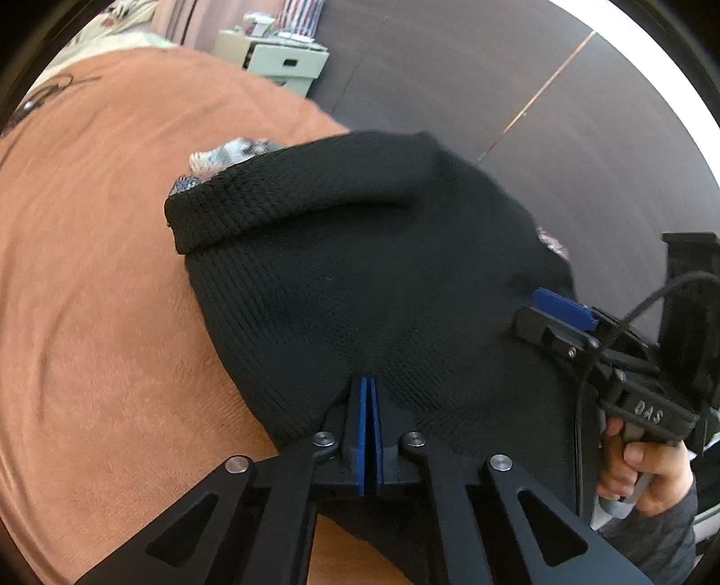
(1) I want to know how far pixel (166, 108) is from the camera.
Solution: 7.5 inches
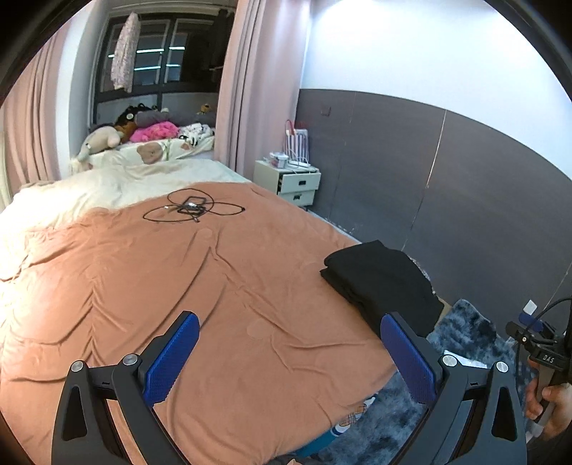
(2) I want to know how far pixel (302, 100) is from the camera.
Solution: 63.5 inches
